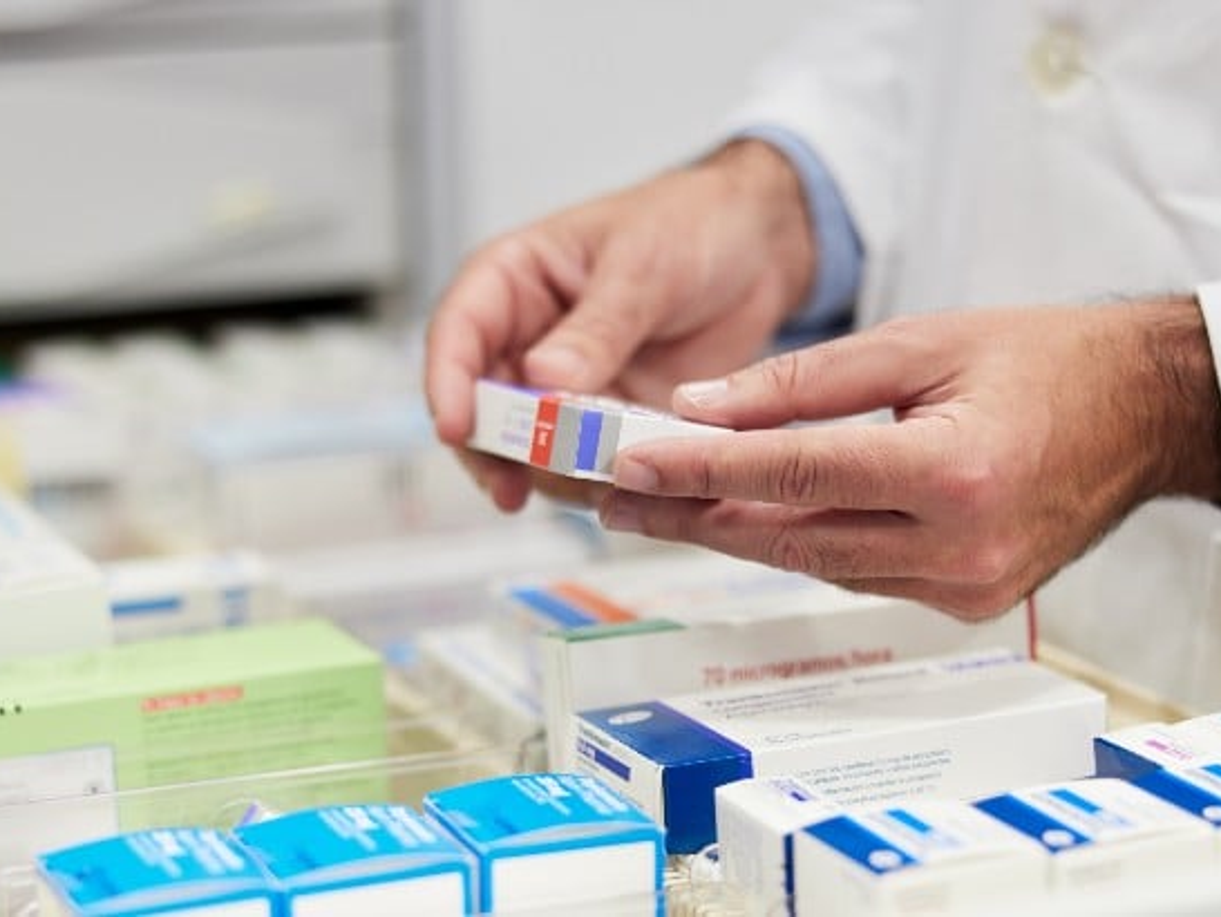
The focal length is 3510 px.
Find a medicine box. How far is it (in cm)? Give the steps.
Pixel: (846, 736)
Opposite edges: (578, 763), (1101, 714)
Size in the image = sqrt((1101 - 578)^2 + (763 - 714)^2) = 525 px
True size ≈ 13.1 cm
Distance from the camera = focal length * true size / size in the image = 3510 * 13.1 / 525 = 87.6 cm
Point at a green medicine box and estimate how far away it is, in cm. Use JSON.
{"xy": [135, 723], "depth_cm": 91.7}
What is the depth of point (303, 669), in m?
0.938
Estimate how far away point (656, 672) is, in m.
0.924
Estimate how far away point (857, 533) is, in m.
0.876
